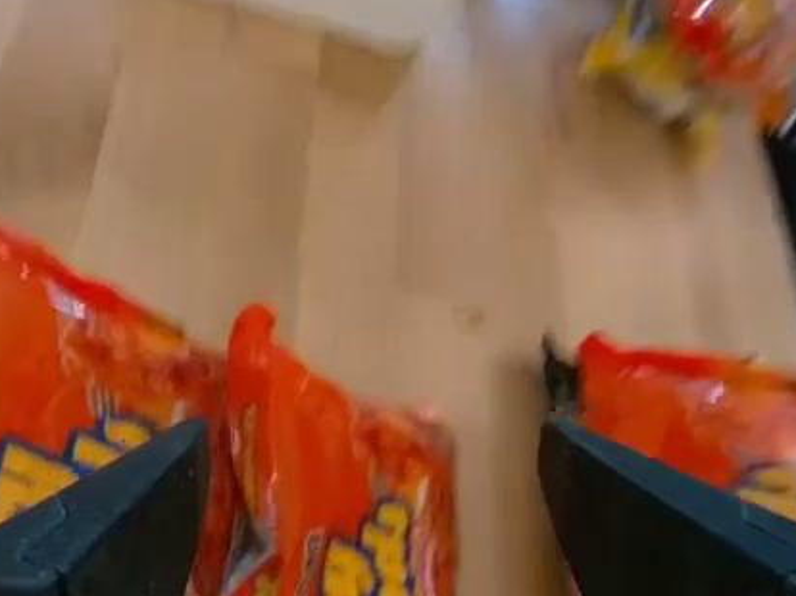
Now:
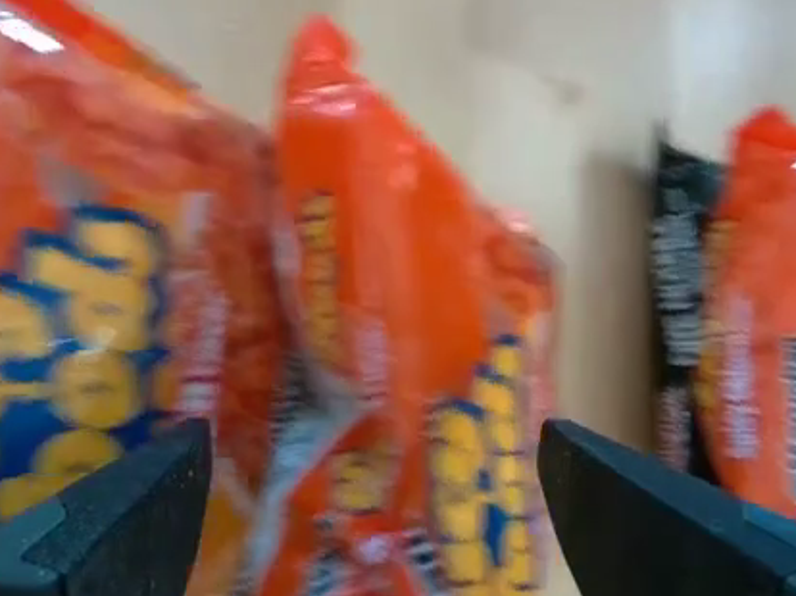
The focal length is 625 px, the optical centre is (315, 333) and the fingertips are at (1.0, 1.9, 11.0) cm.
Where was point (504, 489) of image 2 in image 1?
out of view
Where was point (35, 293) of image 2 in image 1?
[77, 466]
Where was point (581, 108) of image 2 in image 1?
[485, 325]
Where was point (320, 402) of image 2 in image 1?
[249, 543]
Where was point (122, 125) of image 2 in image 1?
[136, 363]
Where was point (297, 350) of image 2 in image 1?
[239, 509]
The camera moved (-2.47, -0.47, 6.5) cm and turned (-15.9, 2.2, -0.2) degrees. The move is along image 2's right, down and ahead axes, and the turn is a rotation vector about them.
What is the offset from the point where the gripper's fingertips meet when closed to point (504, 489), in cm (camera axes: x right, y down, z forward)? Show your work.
In image 1: out of view, so can't triangulate
Depth by eye ≈ 12.5 cm
Right of the camera = (x − centre x) × depth / focal length = (504 − 315) × 12.5 / 625 = 3.8 cm
Down from the camera = (y − centre y) × depth / focal length = (489 − 333) × 12.5 / 625 = 3.1 cm
Offset = (right, down, depth) − fingertips = (3.8, 3.1, 12.5) − (1.0, 1.9, 11.0) = (2.8, 1.2, 1.5) cm
Between the fingers? maybe
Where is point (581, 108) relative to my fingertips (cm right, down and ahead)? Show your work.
In image 1: (485, 325)
Lens distortion: small
Corrected for the turn = (485, 325) rotated by (15.9, -2.2, 0.2) degrees = (466, 148)
Shift in x = 466 − 581 = -115 px
Pixels from centre = 466 − 315 = 151 px
Depth = (focal length × move right − pixels from centre × move ahead) / shift = (625 × (-2.47) − 151 × 6.5) / (-115) = (-1543.75 − 981.5) / (-115) = -2525.25 / (-115) = 22.0 cm
Right of the camera = (x − centre x) × depth / focal length = (581 − 315) × 22.0 / 625 = 9.4 cm
Down from the camera = (y − centre y) × depth / focal length = (108 − 333) × 22.0 / 625 = -7.9 cm
Offset = (right, down, depth) − fingertips = (9.4, -7.9, 22.0) − (1.0, 1.9, 11.0) = (8.4, -9.8, 11.0) cm
Between the fingers? no
